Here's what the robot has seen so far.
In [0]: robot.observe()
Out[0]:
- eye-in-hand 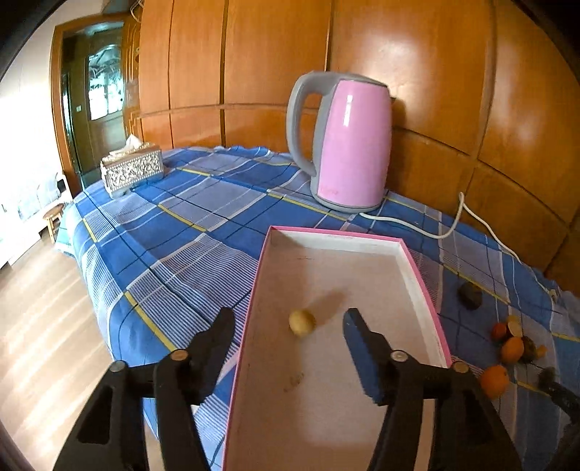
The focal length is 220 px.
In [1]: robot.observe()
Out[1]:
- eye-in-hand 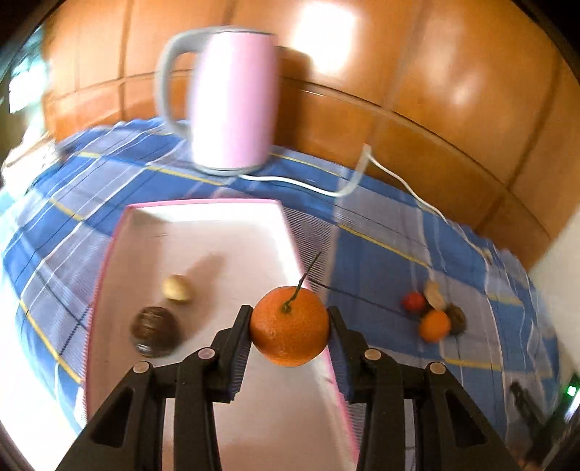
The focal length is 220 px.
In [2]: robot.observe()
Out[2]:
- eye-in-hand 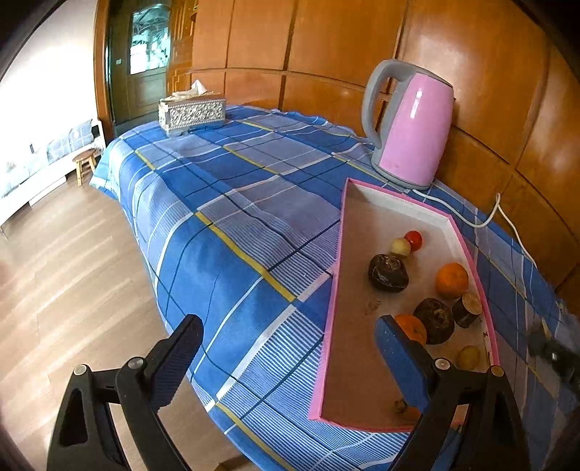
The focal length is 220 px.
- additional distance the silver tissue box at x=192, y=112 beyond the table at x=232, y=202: 6.5 inches
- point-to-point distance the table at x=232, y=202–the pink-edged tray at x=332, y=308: 7.6 inches
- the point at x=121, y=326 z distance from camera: 24.4 inches
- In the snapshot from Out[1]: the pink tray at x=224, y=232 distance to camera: 10.0 inches
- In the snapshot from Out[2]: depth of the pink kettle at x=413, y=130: 12.4 inches
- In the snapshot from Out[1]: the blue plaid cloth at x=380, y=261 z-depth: 11.4 inches
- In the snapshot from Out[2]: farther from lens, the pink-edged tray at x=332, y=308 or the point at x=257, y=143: The point at x=257, y=143
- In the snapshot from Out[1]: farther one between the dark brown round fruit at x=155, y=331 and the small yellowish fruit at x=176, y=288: The small yellowish fruit
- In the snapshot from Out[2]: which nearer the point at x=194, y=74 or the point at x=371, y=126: The point at x=371, y=126
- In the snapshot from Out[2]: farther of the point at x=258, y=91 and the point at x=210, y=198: The point at x=258, y=91
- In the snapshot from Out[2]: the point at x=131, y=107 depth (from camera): 97.2 inches
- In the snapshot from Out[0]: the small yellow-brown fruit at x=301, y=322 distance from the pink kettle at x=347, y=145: 11.1 inches
